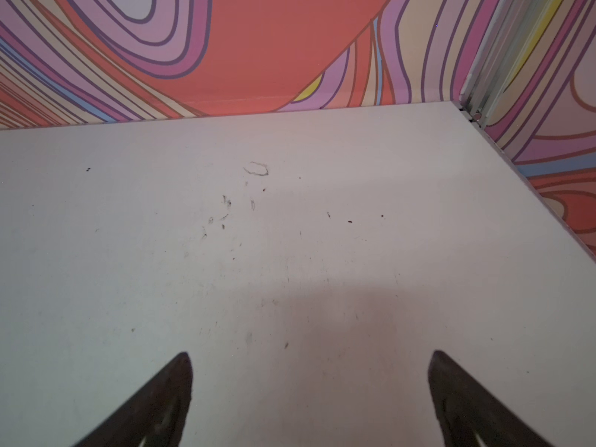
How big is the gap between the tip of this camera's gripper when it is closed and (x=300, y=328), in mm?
80

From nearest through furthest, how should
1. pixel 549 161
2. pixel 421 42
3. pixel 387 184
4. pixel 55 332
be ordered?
pixel 55 332 → pixel 387 184 → pixel 549 161 → pixel 421 42

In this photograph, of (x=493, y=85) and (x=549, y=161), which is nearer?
(x=549, y=161)

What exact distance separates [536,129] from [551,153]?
0.119 ft

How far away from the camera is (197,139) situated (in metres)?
0.317

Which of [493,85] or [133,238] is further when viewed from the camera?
[493,85]

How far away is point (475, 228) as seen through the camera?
216mm

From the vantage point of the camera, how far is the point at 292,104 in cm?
37.9

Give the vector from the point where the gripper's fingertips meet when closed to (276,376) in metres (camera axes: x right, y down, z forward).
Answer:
(-0.015, 0.039, 0.062)

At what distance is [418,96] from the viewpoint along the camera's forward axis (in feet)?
1.247

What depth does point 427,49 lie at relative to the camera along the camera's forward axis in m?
0.335

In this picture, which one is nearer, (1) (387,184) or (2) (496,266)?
(2) (496,266)

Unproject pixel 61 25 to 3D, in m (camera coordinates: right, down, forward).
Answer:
(-0.280, -0.220, 0.305)

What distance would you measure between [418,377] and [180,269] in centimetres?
18.5

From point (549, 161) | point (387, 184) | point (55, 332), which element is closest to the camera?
point (55, 332)

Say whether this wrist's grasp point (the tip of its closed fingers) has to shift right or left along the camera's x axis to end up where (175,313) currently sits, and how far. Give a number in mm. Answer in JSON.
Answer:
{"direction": "left", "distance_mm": 90}

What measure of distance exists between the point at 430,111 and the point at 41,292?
44.3cm

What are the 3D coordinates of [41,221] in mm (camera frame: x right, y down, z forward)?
(-243, -2, 245)

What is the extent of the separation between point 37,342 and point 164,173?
0.167 meters

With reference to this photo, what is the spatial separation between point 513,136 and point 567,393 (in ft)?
1.023

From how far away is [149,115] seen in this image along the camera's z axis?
1.250 feet

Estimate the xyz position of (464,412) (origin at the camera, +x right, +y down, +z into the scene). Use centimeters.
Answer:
(4.9, 5.2, 7.2)

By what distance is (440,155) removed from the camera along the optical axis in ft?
0.912

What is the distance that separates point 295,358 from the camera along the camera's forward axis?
0.530ft

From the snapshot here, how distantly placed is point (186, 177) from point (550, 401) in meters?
0.331

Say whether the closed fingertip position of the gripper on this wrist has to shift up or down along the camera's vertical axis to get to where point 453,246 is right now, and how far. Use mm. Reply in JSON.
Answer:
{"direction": "up", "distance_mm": 32}

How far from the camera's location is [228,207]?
24.5 cm
